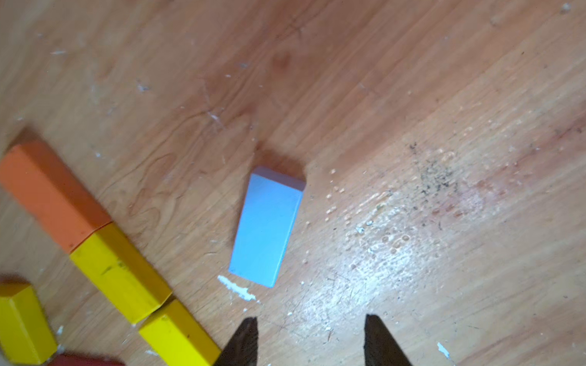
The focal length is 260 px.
Question: Distance of point x=237, y=295 from the lens? Round it.
Answer: approximately 18 centimeters

Question: Distance of point x=272, y=4 from the lens? Round it.
Answer: approximately 13 centimeters

Question: Distance of point x=374, y=29 from the lens? Round it.
Answer: approximately 12 centimeters

Question: Distance of point x=301, y=355 from the lens? Round it.
Answer: approximately 18 centimeters

Question: Distance of point x=118, y=109 from the lens? Round it.
Answer: approximately 16 centimeters

